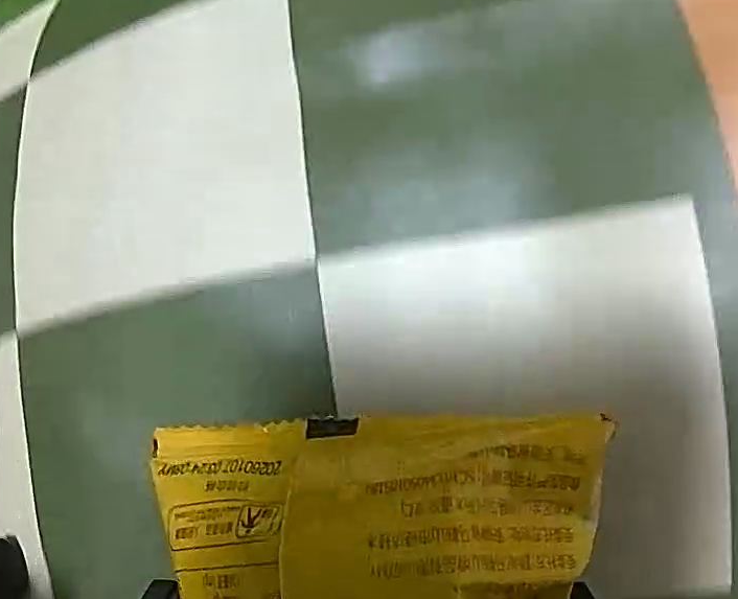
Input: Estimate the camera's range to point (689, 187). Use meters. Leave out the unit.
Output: 0.113
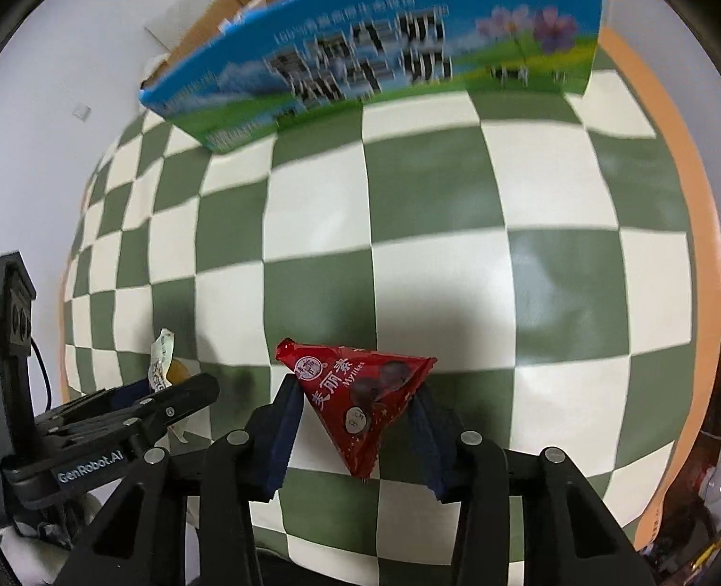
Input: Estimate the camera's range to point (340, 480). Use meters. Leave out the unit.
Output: 0.170
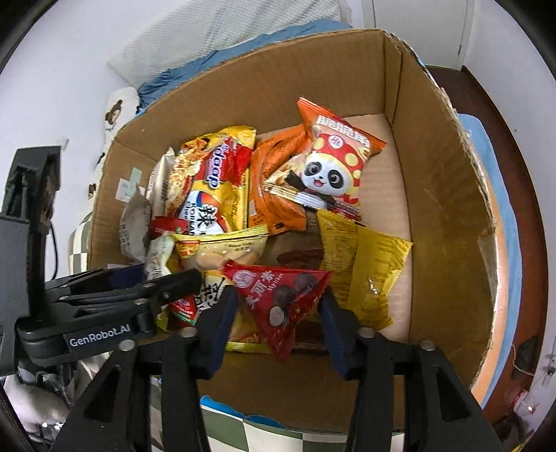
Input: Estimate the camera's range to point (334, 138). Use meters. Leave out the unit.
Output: 0.135
